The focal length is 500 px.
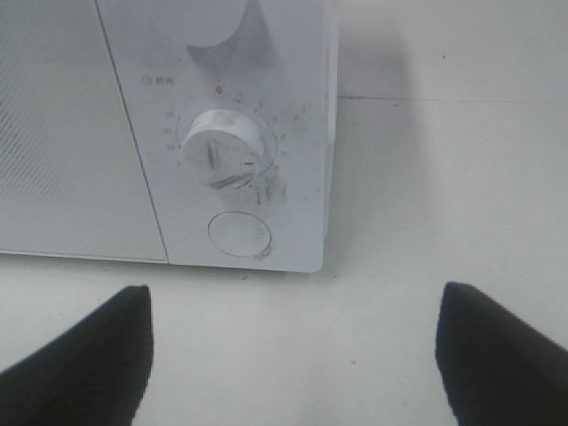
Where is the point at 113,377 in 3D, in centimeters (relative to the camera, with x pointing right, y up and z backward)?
(-3.3, -3.2, -9.9)

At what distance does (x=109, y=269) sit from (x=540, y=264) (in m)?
0.279

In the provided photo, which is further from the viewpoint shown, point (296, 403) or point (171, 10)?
point (296, 403)

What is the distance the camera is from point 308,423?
0.810 ft

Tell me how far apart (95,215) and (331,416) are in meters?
0.167

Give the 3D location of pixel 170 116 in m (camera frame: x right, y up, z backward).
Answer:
(-0.053, 0.045, -0.234)

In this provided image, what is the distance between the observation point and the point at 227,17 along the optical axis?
182 millimetres

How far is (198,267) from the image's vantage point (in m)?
0.326

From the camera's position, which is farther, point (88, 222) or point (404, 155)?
point (404, 155)

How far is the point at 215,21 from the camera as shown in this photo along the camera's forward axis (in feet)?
0.601

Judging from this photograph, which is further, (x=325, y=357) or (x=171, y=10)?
(x=325, y=357)

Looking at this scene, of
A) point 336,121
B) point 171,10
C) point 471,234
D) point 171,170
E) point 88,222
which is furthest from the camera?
point 336,121

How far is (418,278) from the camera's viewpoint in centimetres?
31.6

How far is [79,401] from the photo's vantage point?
8.4cm

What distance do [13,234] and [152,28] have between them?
0.170 meters

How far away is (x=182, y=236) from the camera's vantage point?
0.942 feet

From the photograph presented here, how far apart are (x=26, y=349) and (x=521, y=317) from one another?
11.05 inches

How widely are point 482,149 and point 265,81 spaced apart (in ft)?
0.903

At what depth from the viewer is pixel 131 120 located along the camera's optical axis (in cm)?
23.9

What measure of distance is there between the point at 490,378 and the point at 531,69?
1.748 feet

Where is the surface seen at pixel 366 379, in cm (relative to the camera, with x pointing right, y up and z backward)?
(4.3, -8.7, -26.3)

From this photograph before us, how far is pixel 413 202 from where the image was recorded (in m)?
0.373

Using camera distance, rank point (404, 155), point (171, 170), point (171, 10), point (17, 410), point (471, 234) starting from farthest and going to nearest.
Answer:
point (404, 155), point (471, 234), point (171, 170), point (171, 10), point (17, 410)
